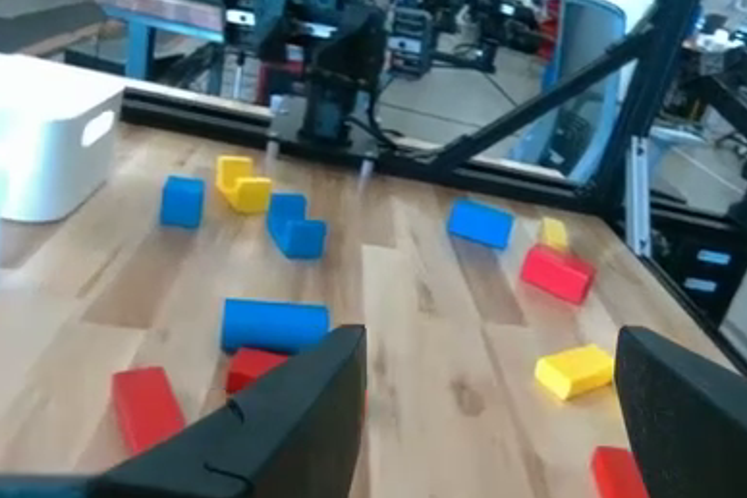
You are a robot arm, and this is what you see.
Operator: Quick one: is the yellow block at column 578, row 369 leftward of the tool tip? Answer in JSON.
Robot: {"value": false}
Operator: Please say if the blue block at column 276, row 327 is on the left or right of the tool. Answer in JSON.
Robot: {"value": "left"}
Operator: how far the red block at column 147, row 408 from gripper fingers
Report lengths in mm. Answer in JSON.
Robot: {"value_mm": 252}
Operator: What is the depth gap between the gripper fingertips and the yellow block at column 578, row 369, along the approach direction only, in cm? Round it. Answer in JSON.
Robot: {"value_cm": 28}
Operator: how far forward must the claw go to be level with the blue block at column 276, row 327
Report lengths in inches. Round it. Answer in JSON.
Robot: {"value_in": 9}
